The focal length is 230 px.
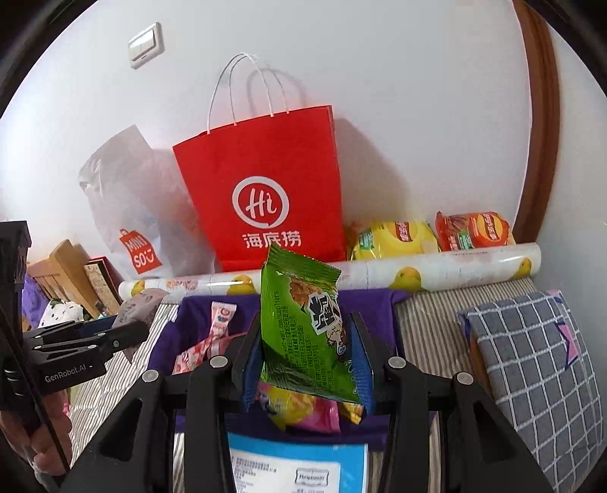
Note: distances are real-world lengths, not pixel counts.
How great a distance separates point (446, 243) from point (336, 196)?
230mm

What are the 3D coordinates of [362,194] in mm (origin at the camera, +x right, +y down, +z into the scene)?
(101, -118, 419)

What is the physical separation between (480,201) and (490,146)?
127 millimetres

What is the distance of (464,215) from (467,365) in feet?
0.93

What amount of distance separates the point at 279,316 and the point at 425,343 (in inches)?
10.40

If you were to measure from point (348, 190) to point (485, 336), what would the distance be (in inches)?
13.11

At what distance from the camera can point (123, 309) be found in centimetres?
16.4

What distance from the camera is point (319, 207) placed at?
0.32 metres

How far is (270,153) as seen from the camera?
272 mm

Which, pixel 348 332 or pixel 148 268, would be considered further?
pixel 148 268

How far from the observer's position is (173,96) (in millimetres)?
299

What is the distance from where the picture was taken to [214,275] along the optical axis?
35.9cm

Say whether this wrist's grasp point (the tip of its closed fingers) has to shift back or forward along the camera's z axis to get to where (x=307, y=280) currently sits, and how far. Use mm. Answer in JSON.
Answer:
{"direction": "back", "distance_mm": 24}

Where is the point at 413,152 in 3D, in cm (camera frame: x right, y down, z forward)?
(18.8, -18.9, 35.7)

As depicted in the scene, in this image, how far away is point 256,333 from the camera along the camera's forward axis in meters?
0.09

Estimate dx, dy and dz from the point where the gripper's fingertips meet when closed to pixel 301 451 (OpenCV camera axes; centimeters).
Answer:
(-0.7, 13.0, 2.0)

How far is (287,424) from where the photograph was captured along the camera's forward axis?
0.19 meters

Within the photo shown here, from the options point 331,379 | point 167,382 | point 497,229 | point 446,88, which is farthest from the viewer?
point 497,229

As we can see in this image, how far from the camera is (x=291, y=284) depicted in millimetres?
101

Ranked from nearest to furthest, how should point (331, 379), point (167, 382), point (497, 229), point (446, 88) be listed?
point (167, 382) → point (331, 379) → point (446, 88) → point (497, 229)

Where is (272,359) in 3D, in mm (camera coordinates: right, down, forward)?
(-16, 44, 94)

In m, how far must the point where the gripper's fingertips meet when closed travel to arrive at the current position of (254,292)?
0.23

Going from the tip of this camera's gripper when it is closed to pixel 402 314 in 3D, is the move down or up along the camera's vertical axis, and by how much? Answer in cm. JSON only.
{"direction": "down", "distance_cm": 4.8}

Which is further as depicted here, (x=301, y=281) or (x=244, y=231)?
(x=244, y=231)

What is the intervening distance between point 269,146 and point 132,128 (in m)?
0.26

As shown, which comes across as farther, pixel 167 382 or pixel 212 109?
pixel 212 109

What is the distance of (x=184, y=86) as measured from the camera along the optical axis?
0.951ft
